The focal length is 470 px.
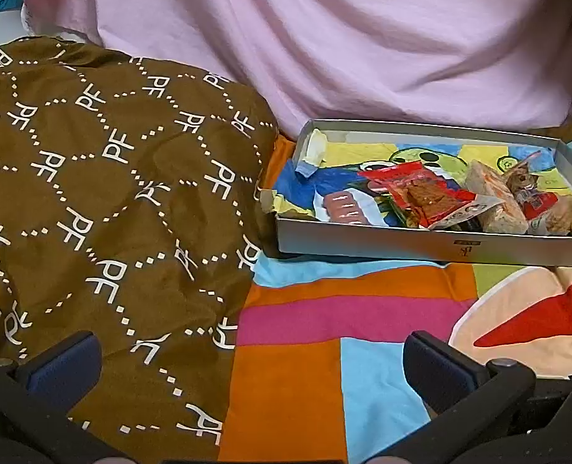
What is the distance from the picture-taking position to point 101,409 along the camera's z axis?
21.7 centimetres

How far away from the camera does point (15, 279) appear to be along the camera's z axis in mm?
295

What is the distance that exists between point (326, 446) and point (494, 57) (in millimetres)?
613

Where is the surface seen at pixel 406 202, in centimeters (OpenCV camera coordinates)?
(11.7, -2.9, 44.4)

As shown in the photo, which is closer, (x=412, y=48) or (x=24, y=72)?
(x=24, y=72)

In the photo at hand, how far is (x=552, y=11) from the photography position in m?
0.621

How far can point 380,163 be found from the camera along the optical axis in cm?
56.2

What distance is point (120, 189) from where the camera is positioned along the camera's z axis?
0.390 m

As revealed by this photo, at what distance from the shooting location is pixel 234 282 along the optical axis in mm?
372

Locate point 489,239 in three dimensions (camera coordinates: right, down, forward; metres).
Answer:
(0.174, 0.007, 0.373)

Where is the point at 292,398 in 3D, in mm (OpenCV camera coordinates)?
(5, 106, 285)

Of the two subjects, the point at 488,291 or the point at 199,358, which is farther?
the point at 488,291

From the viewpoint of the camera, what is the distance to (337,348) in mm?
322

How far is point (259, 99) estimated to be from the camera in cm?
53.0

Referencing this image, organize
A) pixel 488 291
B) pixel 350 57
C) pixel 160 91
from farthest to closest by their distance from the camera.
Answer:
pixel 350 57, pixel 160 91, pixel 488 291

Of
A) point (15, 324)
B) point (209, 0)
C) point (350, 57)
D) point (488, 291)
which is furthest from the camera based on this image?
point (350, 57)

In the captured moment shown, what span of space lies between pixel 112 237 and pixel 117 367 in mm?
123

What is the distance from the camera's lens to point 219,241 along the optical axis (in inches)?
15.46

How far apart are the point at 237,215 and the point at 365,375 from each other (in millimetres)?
182

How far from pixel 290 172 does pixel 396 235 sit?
139mm

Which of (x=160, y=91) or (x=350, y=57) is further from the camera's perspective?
(x=350, y=57)

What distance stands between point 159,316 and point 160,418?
8.4 cm

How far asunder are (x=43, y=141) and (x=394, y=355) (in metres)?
0.348
